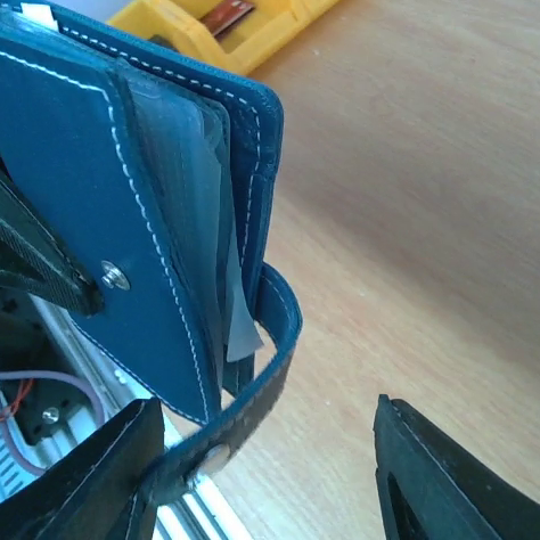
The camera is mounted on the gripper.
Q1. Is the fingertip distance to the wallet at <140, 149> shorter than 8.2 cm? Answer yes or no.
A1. yes

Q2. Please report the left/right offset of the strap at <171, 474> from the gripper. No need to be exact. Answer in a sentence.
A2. The TCP must translate sideways to align with the strap at <171, 474>, by 2 cm left.

